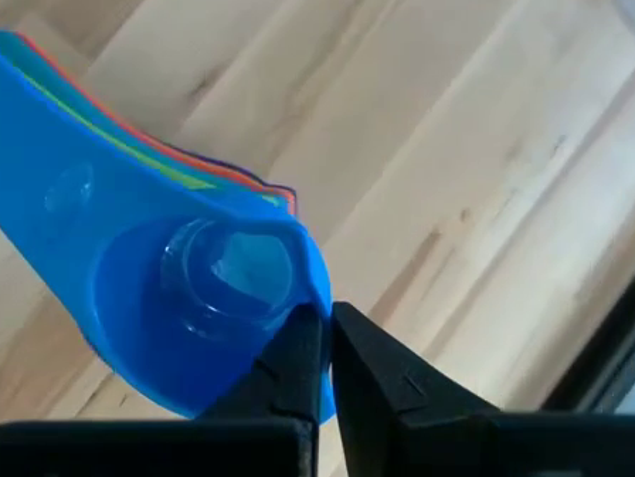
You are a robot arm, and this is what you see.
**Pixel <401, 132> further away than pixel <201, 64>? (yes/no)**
yes

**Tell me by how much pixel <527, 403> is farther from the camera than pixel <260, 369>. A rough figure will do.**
228 millimeters

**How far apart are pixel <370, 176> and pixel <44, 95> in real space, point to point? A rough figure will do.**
168 millimeters

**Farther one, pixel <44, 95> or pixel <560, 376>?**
pixel <560, 376>

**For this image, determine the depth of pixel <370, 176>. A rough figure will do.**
241 millimeters

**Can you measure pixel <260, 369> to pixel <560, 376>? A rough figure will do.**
295 millimeters

